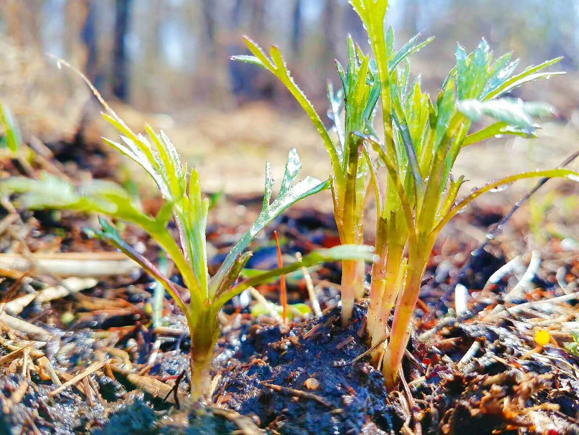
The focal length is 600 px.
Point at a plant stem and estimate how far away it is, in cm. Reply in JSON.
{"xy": [404, 315], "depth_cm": 14.5}
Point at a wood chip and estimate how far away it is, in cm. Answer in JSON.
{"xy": [79, 378], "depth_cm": 15.8}
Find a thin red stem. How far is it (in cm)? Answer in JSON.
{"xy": [281, 280], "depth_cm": 20.1}
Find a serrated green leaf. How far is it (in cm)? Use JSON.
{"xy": [304, 263], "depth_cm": 13.2}
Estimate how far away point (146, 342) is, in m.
0.197
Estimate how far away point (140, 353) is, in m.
0.190
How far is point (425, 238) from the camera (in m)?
0.141
